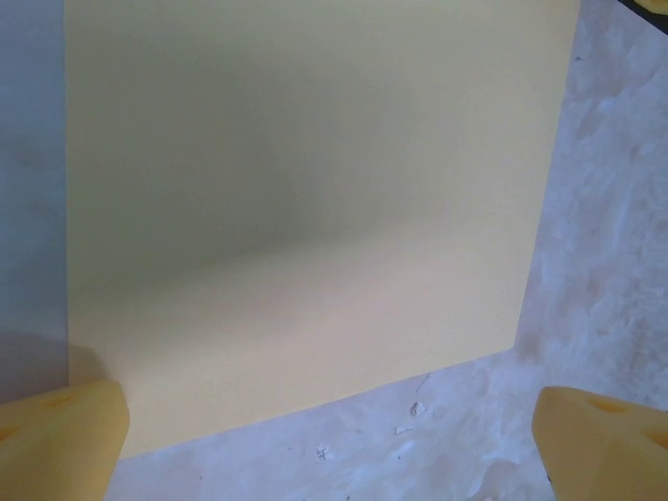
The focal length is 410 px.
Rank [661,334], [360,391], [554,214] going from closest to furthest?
1. [360,391]
2. [554,214]
3. [661,334]

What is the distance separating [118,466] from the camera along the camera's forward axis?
103 millimetres

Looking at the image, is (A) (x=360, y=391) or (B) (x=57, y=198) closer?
(B) (x=57, y=198)

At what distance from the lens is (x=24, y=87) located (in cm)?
7.7

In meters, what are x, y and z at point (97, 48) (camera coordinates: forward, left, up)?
(0.082, 0.046, 0.041)

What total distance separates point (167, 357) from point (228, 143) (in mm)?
56

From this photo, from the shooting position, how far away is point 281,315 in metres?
0.122

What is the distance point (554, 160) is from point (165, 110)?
176 mm

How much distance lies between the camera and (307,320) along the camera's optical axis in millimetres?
128

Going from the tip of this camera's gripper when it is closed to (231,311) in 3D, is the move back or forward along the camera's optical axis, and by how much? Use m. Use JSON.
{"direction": "forward", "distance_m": 0.018}

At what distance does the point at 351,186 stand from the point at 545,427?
0.081 metres

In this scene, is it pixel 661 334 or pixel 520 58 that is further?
pixel 661 334

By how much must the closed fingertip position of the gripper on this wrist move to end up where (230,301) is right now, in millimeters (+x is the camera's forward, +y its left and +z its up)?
(17, 27, 22)

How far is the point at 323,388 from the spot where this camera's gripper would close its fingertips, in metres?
0.045

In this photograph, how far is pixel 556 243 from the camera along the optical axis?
21.0cm

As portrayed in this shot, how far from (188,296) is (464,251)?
111 mm

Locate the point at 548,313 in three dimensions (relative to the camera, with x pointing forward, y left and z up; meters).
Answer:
(0.222, -0.121, -0.033)

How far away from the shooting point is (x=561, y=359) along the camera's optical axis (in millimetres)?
245

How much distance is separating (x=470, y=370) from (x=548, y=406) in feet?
0.341

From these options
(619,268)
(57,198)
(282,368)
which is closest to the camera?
(57,198)

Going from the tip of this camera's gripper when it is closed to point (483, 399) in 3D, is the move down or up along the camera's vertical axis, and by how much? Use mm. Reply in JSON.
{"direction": "down", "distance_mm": 37}

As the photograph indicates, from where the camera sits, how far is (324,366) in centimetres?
13.6

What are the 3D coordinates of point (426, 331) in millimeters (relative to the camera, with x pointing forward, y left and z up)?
(163, -39, -31)

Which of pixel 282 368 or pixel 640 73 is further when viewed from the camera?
pixel 640 73

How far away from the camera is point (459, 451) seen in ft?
0.651

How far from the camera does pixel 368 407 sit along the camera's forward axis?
153mm

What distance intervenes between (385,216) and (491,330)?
9.2 cm
